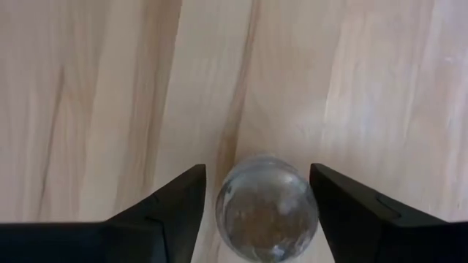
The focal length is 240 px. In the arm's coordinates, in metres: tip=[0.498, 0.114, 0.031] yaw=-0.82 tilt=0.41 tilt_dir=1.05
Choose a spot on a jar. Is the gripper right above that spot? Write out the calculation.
Jar: at (267, 208)
Where the gripper would land: (257, 172)
Offset right in the picture: about 0.004 m
Offset up in the picture: about -0.010 m
Picture right, in the arm's axes = (cos(yaw), sin(yaw)) = (cos(-0.82), sin(-0.82)) = (0.682, -0.731)
Picture up, in the arm's axes = (-sin(yaw), cos(yaw)) = (0.731, 0.682)
Move = offset right * picture right + offset up * picture up = 0.004 * (0.682, -0.731) + (-0.010) * (0.731, 0.682) = (-0.005, -0.010) m
New position = tip + move = (0.498, 0.114) + (-0.005, -0.010) = (0.493, 0.104) m
Length of the move = sqrt((-0.005)^2 + (-0.010)^2) = 0.011 m
Lined up (within 0.02 m)? 0.011 < 0.02, so yes
